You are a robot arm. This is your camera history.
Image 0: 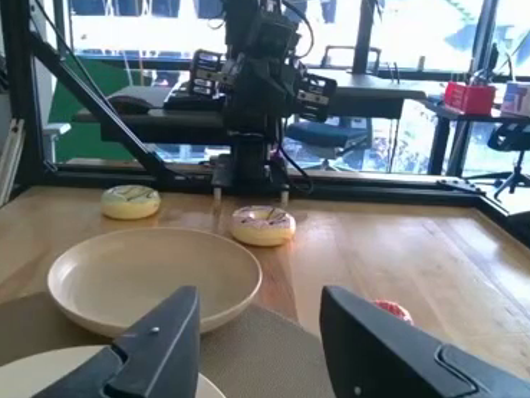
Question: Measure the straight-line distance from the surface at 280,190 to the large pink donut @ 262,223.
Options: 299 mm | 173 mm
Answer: 173 mm

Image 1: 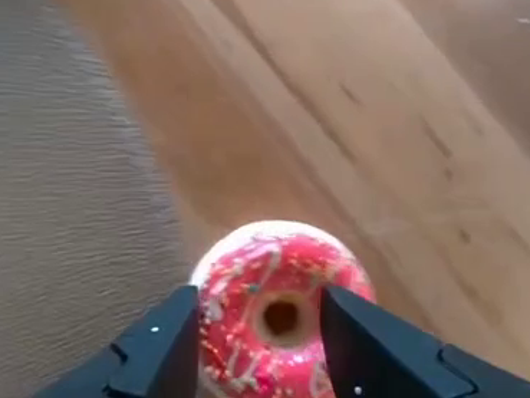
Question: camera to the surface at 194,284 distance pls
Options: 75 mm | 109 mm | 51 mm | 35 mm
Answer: 109 mm

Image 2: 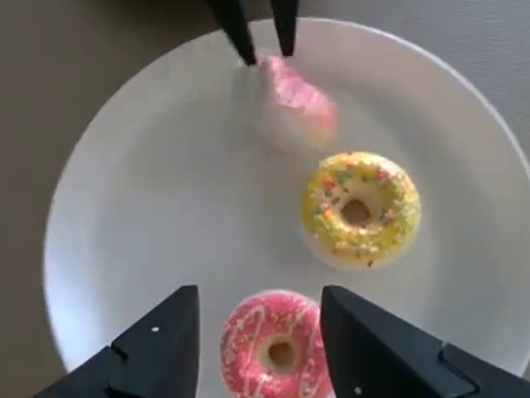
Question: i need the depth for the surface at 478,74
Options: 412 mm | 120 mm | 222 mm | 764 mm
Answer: 222 mm

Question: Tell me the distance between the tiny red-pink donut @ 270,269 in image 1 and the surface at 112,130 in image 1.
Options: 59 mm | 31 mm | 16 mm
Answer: 59 mm

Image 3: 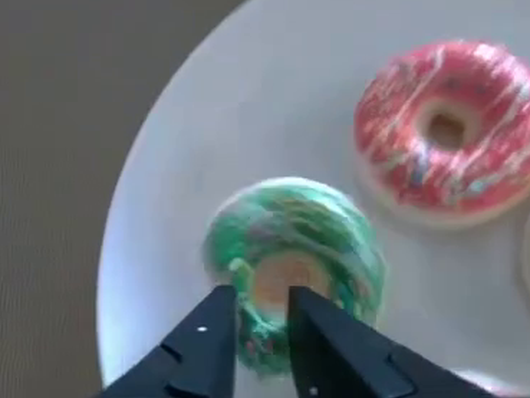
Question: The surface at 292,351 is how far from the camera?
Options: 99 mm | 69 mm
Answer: 99 mm

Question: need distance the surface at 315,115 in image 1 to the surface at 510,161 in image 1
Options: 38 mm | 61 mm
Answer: 61 mm

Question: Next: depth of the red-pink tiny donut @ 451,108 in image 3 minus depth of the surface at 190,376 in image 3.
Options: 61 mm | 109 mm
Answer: 61 mm

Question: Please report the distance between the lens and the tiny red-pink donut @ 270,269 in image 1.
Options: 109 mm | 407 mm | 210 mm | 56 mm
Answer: 109 mm

